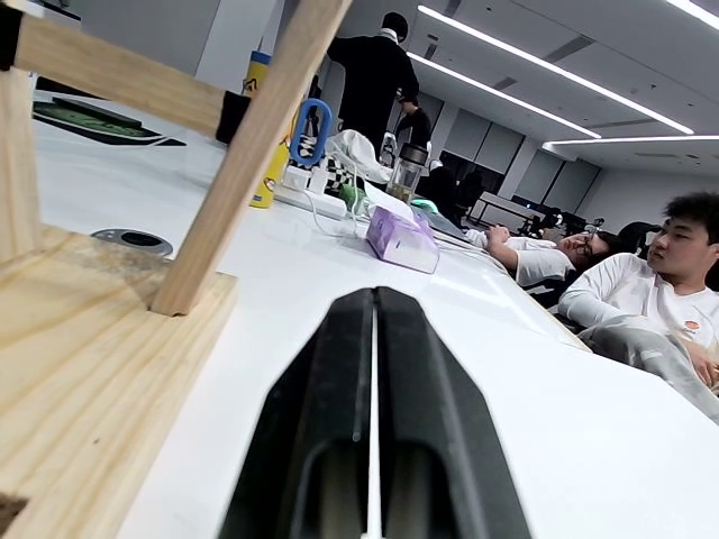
[request] The surface at (156,216) and the surface at (112,476): which is further from the camera? Format: JSON
[reply] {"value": "surface at (156,216)"}
[request] What's the depth to the surface at (188,382)? (in centimeters) A rough figure will do. Format: JSON
[reply] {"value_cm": 15}
[request] Please compare the surface at (640,402) and the surface at (101,129) and say which is nearer to the camera. Format: JSON
[reply] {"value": "surface at (640,402)"}
[request] Determine whether the surface at (107,185) or the surface at (393,229) is closer to the camera. Format: JSON
[reply] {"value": "surface at (107,185)"}
[request] Length of the straight line joining the surface at (640,402) and the surface at (107,185)? (in centimeters) A rough figure will do. Format: JSON
[reply] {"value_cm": 64}
